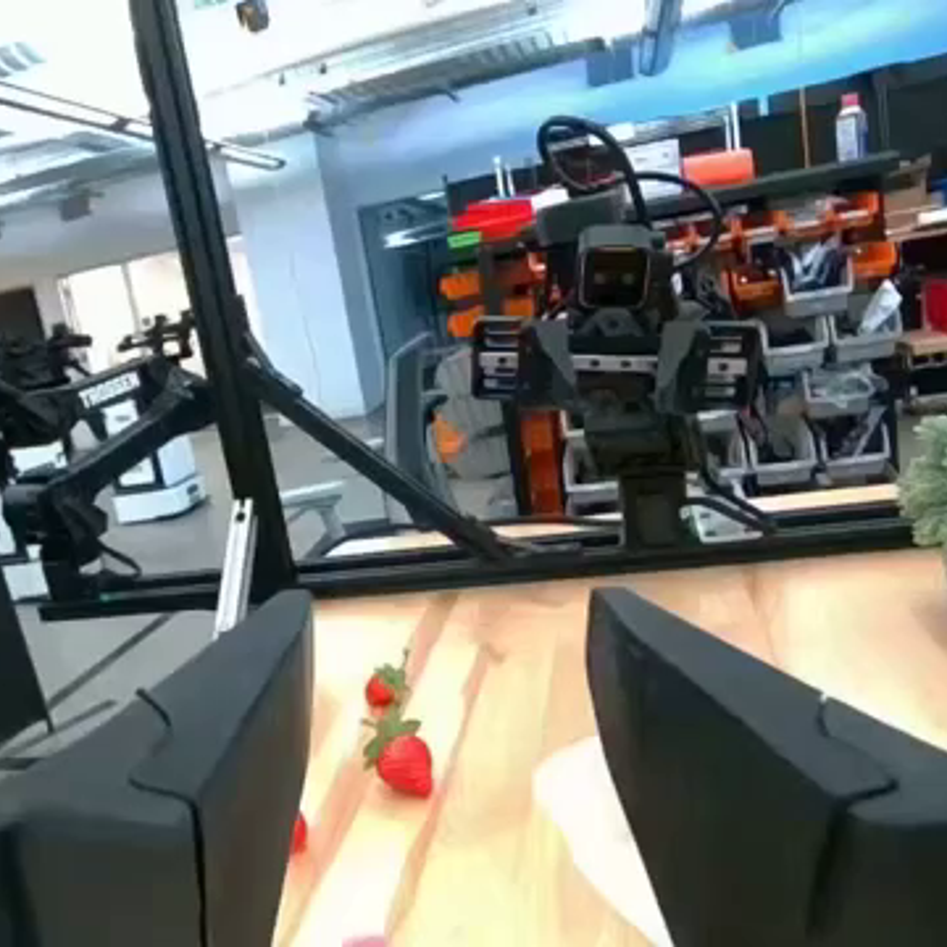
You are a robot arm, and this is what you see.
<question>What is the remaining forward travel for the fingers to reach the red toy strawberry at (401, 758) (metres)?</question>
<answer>0.288 m</answer>
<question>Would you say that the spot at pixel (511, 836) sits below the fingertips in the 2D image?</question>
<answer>yes</answer>
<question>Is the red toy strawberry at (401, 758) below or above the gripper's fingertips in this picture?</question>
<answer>below</answer>
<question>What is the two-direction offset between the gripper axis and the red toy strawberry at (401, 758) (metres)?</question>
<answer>right by 0.008 m, down by 0.252 m</answer>
